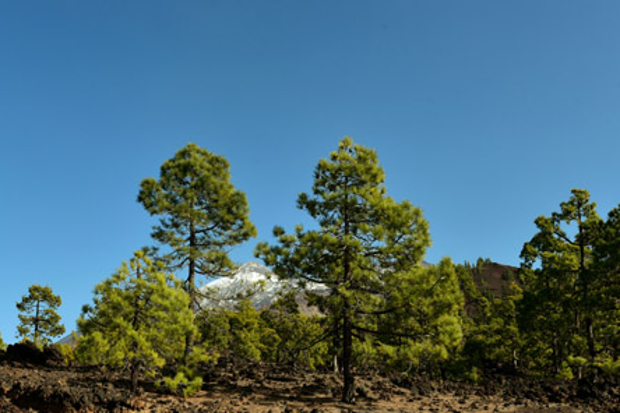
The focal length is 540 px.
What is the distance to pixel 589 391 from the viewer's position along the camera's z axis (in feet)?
90.5

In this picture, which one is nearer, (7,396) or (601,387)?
(7,396)

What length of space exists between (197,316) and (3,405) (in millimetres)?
14091

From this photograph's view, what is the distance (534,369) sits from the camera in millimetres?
42173

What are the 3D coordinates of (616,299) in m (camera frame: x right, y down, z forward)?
(15.47, 4.78, 28.56)

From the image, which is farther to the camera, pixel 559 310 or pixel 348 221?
pixel 559 310

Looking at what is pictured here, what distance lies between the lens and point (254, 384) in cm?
2372

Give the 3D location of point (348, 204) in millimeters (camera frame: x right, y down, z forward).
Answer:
(1510, -54, 22142)

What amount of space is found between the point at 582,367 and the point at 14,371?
32.2m

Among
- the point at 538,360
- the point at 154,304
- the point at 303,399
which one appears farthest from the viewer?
the point at 538,360

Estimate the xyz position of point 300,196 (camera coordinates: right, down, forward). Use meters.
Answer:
(-0.44, -0.41, 22.52)

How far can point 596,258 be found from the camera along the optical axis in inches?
1114

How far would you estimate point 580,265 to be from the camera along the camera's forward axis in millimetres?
33956

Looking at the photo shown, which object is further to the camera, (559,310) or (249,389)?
(559,310)

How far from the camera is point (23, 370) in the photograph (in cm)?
2127

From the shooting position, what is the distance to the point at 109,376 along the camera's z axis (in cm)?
2192

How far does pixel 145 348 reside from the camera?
1613cm

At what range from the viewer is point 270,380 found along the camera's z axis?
83.8 feet

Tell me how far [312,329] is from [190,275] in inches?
785

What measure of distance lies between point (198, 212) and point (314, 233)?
753cm

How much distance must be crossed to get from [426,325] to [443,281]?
74.1 inches

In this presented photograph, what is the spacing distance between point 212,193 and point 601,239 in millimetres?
20529

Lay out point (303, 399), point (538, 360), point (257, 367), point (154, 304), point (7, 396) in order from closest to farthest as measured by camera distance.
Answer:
point (7, 396)
point (154, 304)
point (303, 399)
point (257, 367)
point (538, 360)
